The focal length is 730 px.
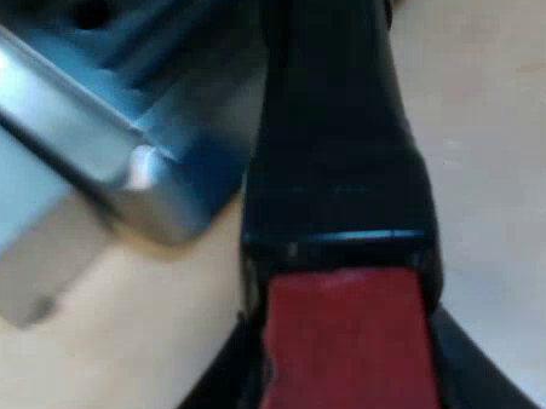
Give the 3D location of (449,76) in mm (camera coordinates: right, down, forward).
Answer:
(81, -59, 333)

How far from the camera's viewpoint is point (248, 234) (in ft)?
0.316

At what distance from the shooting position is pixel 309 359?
0.087m

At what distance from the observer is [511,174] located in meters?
0.307

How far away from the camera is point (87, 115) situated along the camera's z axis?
27.8cm

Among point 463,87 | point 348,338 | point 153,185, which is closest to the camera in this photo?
point 348,338

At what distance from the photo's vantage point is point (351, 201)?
0.323 ft

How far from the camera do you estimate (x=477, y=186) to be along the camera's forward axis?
1.005 feet

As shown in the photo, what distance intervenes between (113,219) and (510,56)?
0.193 m

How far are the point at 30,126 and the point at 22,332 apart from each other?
8.3cm

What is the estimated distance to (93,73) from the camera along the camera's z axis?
0.284 metres

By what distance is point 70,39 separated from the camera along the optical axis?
29.3 centimetres

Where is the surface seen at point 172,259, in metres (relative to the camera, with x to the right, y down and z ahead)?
(-0.042, 0.023, 0.309)

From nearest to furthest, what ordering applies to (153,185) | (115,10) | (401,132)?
(401,132) < (153,185) < (115,10)

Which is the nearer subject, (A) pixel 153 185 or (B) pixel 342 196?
(B) pixel 342 196

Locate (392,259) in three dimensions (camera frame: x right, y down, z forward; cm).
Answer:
(1.6, 0.7, 9.5)

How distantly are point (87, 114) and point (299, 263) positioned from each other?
0.660 ft

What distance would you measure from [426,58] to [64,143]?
0.167m

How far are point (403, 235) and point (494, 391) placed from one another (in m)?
0.022

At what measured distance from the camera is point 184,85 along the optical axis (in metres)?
0.278

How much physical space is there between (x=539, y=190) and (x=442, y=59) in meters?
0.078

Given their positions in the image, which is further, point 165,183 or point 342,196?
point 165,183

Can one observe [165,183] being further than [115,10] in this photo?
No
